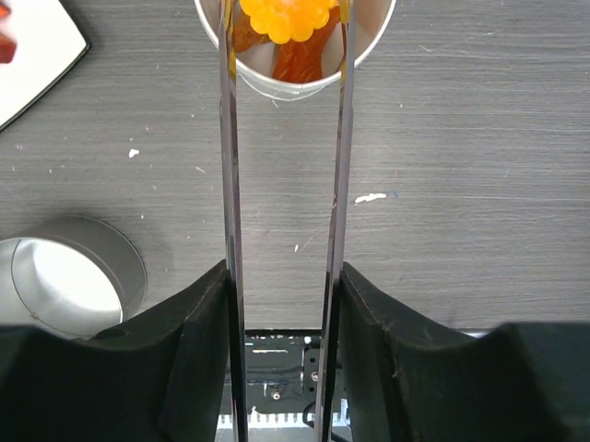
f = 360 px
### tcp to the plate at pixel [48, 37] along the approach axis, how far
9.1in more.

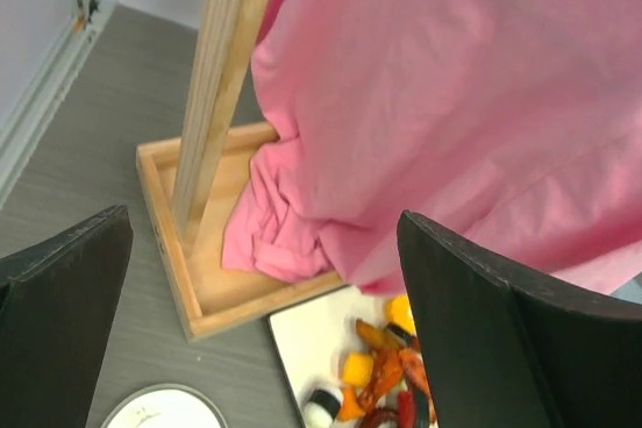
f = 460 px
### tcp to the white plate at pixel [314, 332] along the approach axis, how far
4.3in more.

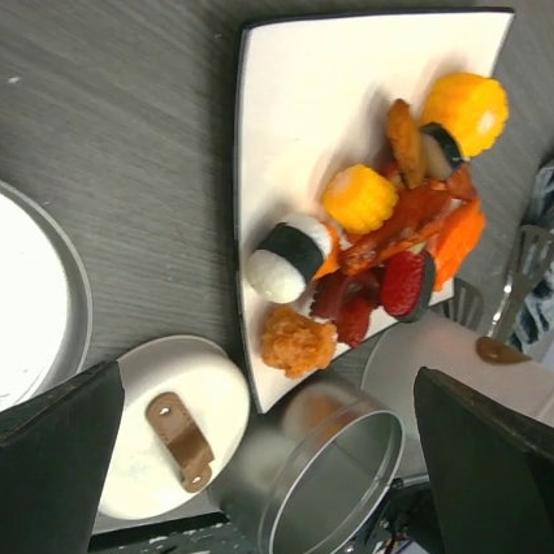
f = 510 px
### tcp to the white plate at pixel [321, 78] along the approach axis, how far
6.5in more.

